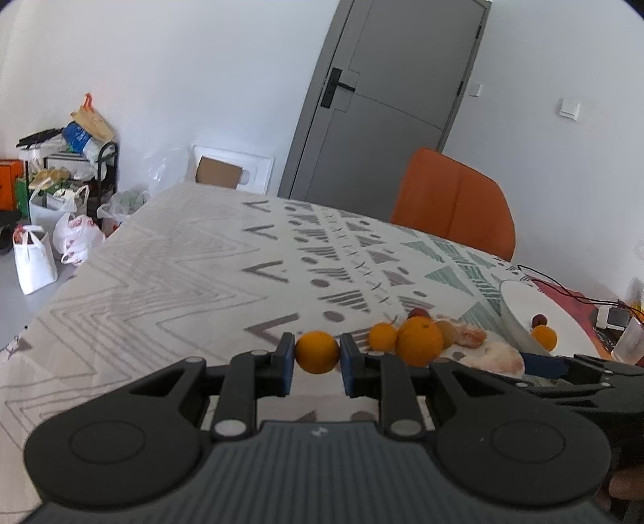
Say the depth of pixel 313,130.
A: 6312 mm
B: 3058 mm
C: 13029 mm
D: 1482 mm
D: 1482 mm
Check which of pixel 103,90 and pixel 202,319 is farther from the camera.
A: pixel 103,90
B: pixel 202,319
A: pixel 103,90
is pixel 370,344 more distant from the lens than pixel 71,267
A: Yes
B: No
B: No
Tell me how far into the scene pixel 103,107 sits, measured from the camera.
A: 2342 mm
B: 1155 mm
C: 4750 mm
D: 570 mm
B: 1155 mm
